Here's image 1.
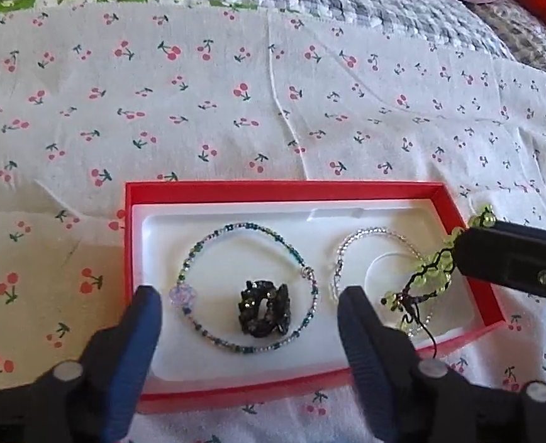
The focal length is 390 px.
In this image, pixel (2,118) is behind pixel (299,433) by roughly 33 mm.
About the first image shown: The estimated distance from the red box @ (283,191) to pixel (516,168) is 285 mm.
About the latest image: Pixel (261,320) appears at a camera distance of 154 mm.
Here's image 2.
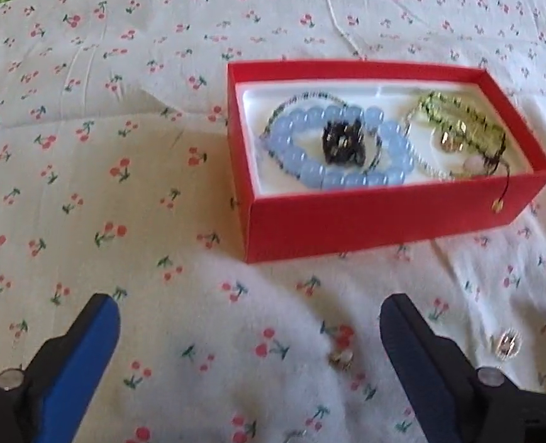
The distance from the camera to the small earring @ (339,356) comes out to 176 mm.
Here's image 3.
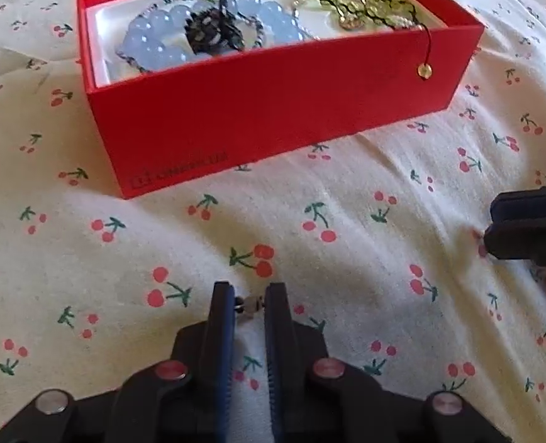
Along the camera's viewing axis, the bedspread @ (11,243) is 126 mm out.
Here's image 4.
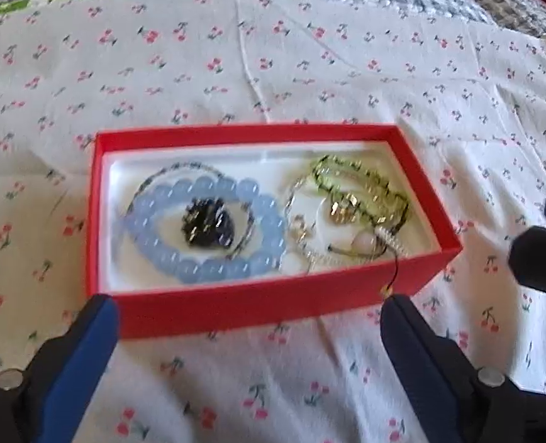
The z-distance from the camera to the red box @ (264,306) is 174 mm.
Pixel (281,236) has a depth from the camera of 187 mm.
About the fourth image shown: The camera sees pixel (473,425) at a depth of 62 mm.
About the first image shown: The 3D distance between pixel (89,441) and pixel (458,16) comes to 590 mm.
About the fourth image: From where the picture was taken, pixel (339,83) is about 310 mm away.
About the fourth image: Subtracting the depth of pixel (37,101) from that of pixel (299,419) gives -60 mm.
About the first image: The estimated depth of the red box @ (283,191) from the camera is 185 mm.
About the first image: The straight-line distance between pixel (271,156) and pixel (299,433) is 167 mm.
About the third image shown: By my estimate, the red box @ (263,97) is 134 mm from the camera.
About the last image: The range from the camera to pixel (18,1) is 262 mm.
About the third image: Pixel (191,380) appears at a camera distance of 77 mm.
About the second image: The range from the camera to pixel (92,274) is 180 mm.
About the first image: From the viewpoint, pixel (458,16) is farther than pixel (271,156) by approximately 199 mm.
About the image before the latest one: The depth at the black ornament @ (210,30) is 138 mm.
